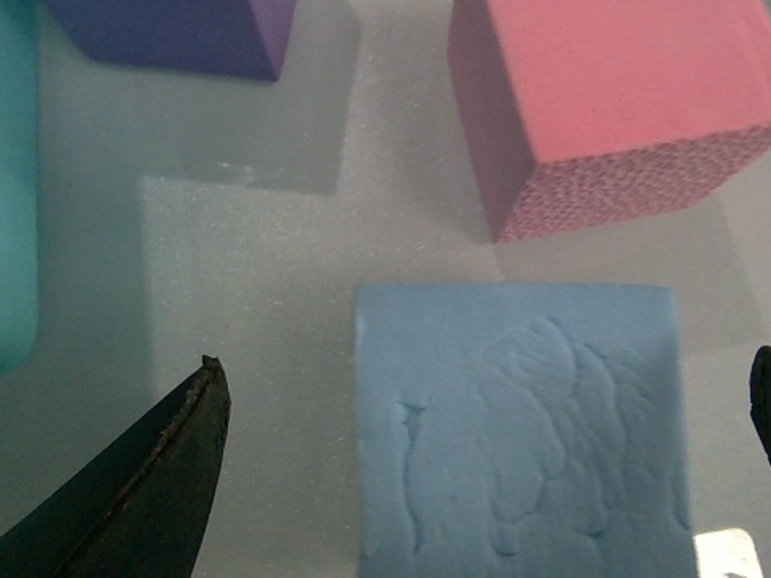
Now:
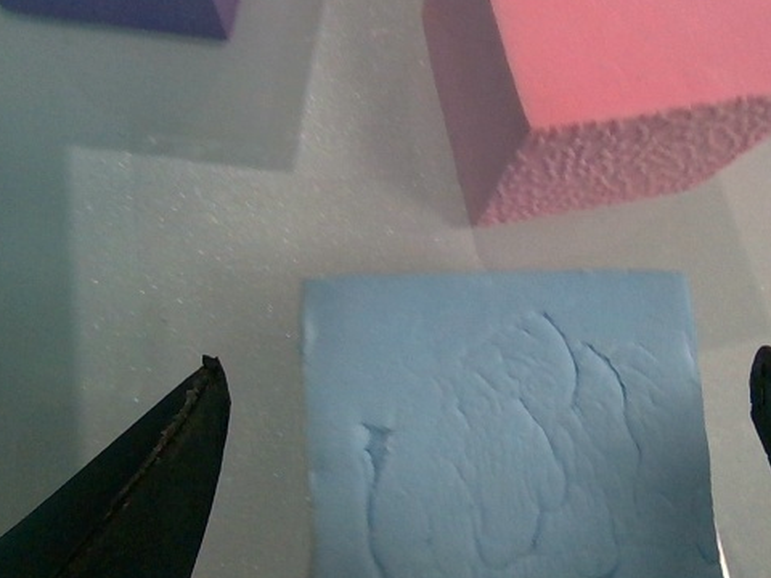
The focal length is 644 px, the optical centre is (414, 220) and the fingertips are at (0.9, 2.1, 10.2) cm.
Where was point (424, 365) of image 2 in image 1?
[452, 357]
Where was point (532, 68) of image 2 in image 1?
[538, 111]
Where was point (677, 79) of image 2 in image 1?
[661, 118]
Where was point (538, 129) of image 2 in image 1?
[544, 163]
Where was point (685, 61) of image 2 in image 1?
[668, 103]
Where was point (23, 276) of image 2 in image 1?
[106, 289]
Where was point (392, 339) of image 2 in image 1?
[424, 336]
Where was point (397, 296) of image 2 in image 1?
[426, 301]
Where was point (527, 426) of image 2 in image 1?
[534, 410]
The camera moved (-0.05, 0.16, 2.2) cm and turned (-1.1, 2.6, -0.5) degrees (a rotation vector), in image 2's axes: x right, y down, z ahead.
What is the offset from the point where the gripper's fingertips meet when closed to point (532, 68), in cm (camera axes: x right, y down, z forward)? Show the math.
Same point in image 1: (538, 111)
Lens distortion: small
With the camera's turn undone = (538, 111) rotated by (1.1, -2.6, 0.5) degrees = (509, 100)
Parallax in y = 100 − 68 = 32 px
Pixels from centre = 100 − 220 = -120 px
Depth = (focal length × move down − pixels from centre × move ahead) ÷ parallax = (644 × 0.16 − (-120) × 2.2) ÷ 32 = (103.04 − (-264)) ÷ 32 = 367.04 ÷ 32 = 11.5 cm
Right of the camera = (x − centre x) × depth ÷ focal length = (532 − 414) × 11.5 ÷ 644 = 2.1 cm
Down from the camera = (y − centre y) × depth ÷ focal length = (68 − 220) × 11.5 ÷ 644 = -2.7 cm
From the fingertips = (right, down, depth) − fingertips = (2.1, -2.7, 11.5) − (0.9, 2.1, 10.2) = (1.2, -4.8, 1.3) cm
If I closed now, would that point be between the fingertips? no
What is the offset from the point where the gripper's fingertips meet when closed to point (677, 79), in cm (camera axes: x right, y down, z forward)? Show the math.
Same point in image 1: (661, 118)
Lens distortion: small
With the camera's turn undone = (661, 118) rotated by (1.1, -2.6, 0.5) degrees = (630, 109)
Parallax in x = 630 − 677 = -47 px
Pixels from centre = 630 − 414 = 216 px
Depth = (focal length × move right − pixels from centre × move ahead) ÷ parallax = (644 × (-0.05) − 216 × 2.2) ÷ (-47) = (-32.2 − 475.2) ÷ (-47) = -507.4 ÷ (-47) = 10.8 cm
Right of the camera = (x − centre x) × depth ÷ focal length = (677 − 414) × 10.8 ÷ 644 = 4.4 cm
Down from the camera = (y − centre y) × depth ÷ focal length = (79 − 220) × 10.8 ÷ 644 = -2.4 cm
From the fingertips = (right, down, depth) − fingertips = (4.4, -2.4, 10.8) − (0.9, 2.1, 10.2) = (3.5, -4.5, 0.6) cm
If I closed now, would that point be between the fingertips? no
